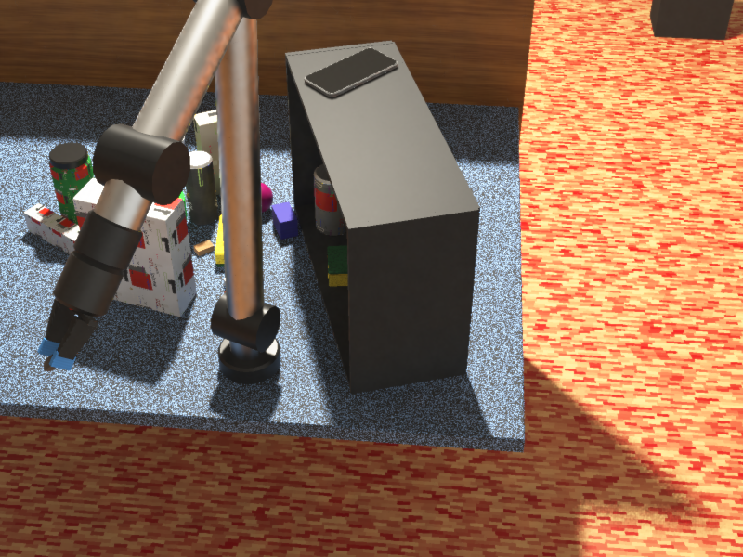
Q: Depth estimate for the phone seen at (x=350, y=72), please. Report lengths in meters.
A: 1.77
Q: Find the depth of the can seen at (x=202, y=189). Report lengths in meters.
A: 1.95
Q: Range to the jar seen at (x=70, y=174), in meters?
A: 1.91
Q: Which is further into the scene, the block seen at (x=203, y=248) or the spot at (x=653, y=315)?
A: spot at (x=653, y=315)
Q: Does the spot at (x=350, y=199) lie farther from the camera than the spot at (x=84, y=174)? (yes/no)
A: no
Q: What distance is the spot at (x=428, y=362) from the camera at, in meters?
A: 1.68
